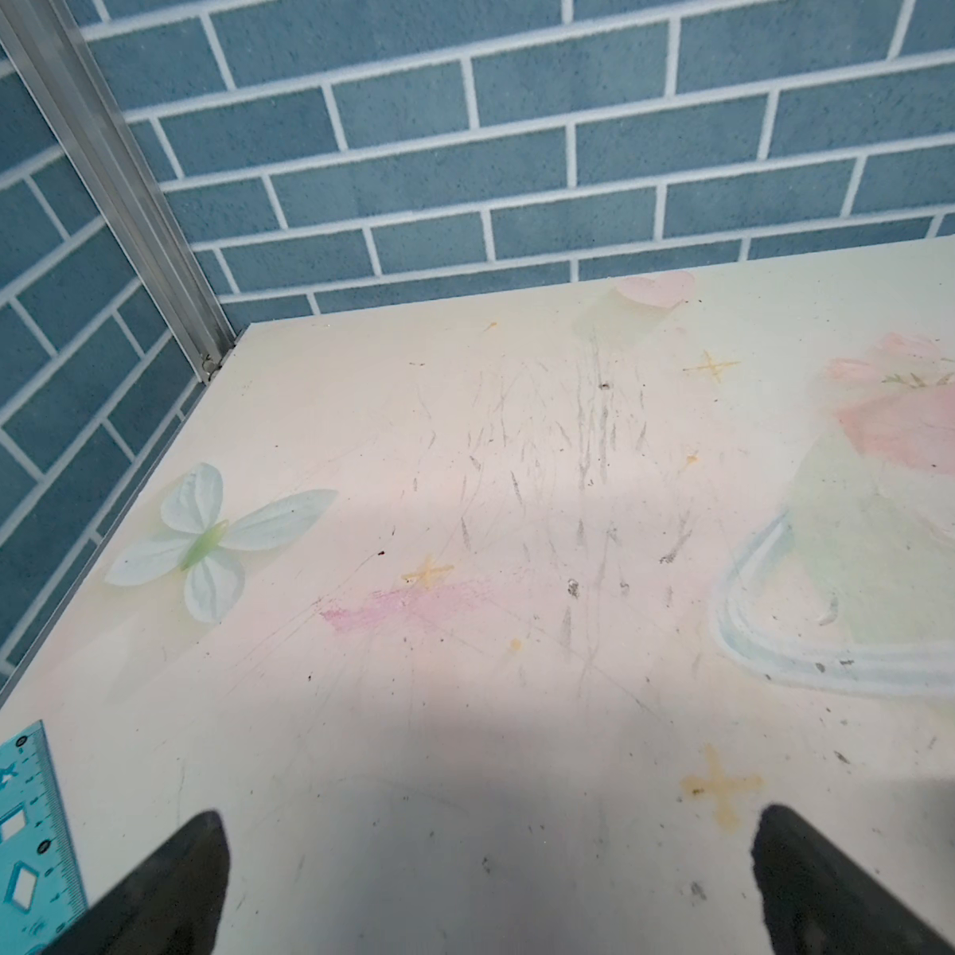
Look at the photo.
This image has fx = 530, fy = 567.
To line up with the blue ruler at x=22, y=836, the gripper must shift left.
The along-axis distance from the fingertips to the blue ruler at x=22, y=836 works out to 5.9 cm.
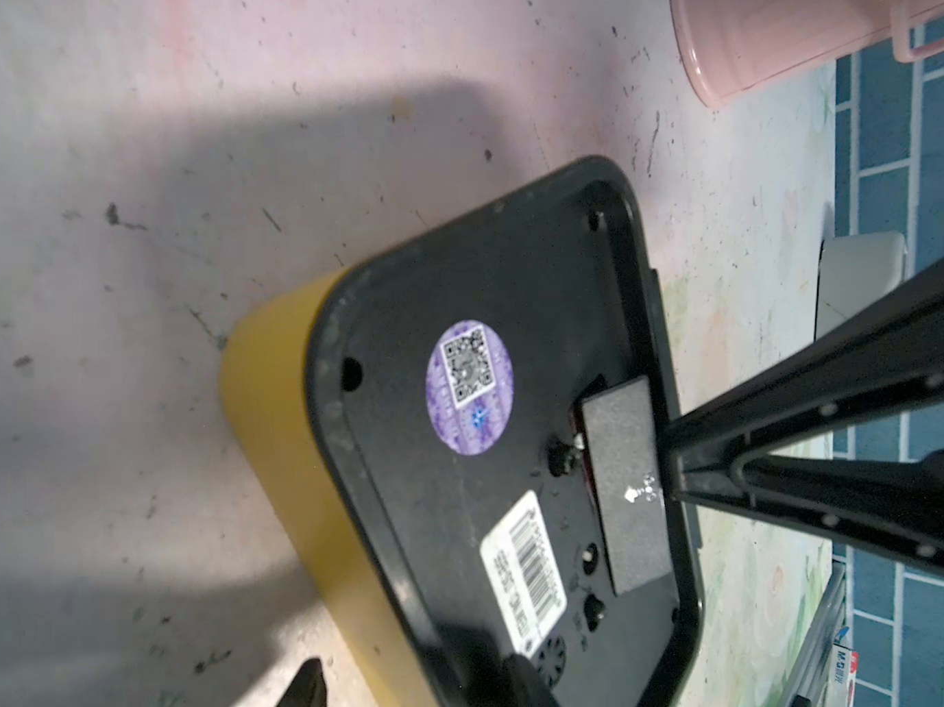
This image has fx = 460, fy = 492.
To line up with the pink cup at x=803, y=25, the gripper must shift right.
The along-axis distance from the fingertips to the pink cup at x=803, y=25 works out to 16.6 cm.
